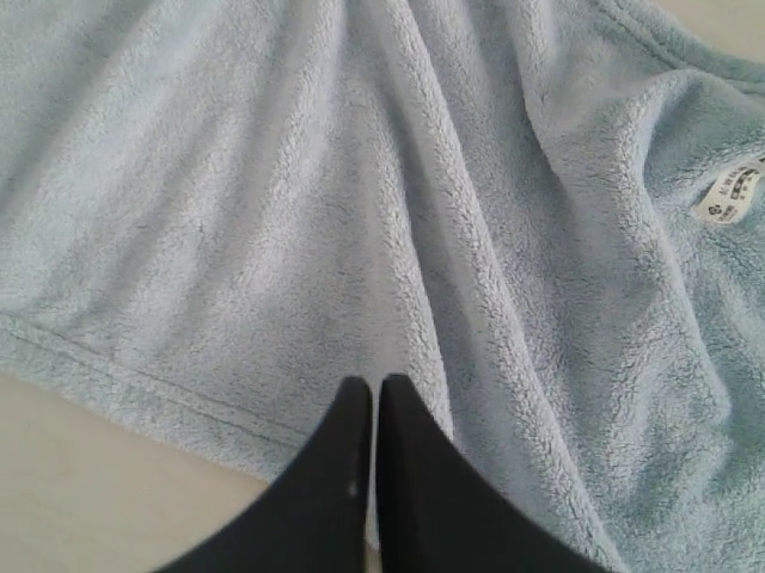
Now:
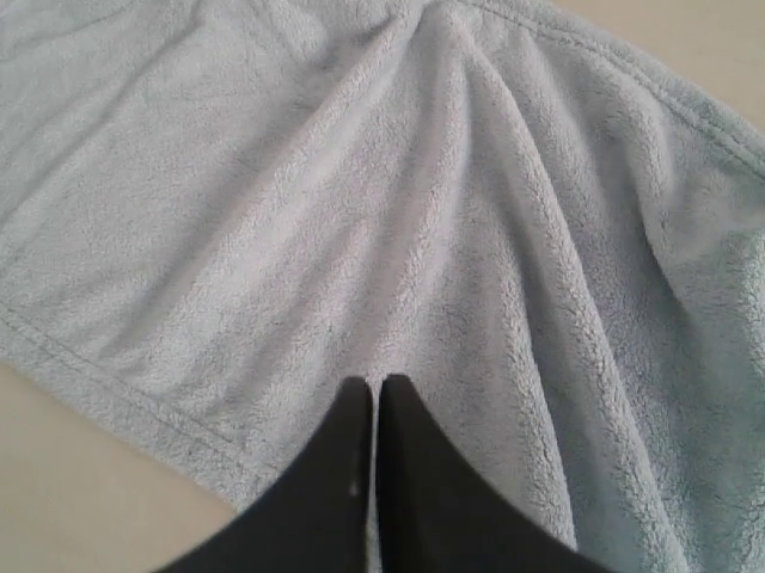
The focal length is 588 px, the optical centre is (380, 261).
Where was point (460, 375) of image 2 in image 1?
[340, 266]
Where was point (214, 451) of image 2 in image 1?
[80, 364]
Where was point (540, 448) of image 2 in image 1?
[416, 329]
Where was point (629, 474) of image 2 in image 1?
[502, 347]
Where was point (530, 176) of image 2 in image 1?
[406, 50]
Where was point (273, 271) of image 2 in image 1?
[131, 169]
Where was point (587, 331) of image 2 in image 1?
[463, 211]
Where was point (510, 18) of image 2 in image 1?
out of view
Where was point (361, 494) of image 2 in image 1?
on the gripper
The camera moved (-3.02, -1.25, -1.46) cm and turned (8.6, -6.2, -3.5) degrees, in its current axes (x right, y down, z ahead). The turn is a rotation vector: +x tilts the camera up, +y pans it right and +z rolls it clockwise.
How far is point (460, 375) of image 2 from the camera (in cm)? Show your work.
In image 1: (340, 266)
Lens distortion: small
With the camera's turn undone = (340, 266) rotated by (-8.6, 6.2, 3.5) degrees = (401, 354)
Parallax in x = 401 − 460 = -59 px
Pixels from centre = 401 − 380 = 21 px
Depth = (focal length × move right − pixels from centre × move ahead) ÷ parallax = (588 × (-3.02) − 21 × (-1.46)) ÷ (-59) = (-1775.76 − (-30.66)) ÷ (-59) = -1745.1 ÷ (-59) = 29.6 cm
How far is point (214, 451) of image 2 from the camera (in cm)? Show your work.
In image 1: (80, 364)
Lens distortion: small
With the camera's turn undone = (80, 364) rotated by (-8.6, 6.2, 3.5) degrees = (139, 434)
Parallax in x = 139 − 214 = -75 px
Pixels from centre = 139 − 380 = -241 px
Depth = (focal length × move right − pixels from centre × move ahead) ÷ parallax = (588 × (-3.02) − (-241) × (-1.46)) ÷ (-75) = (-1775.76 − 351.86) ÷ (-75) = -2127.62 ÷ (-75) = 28.4 cm
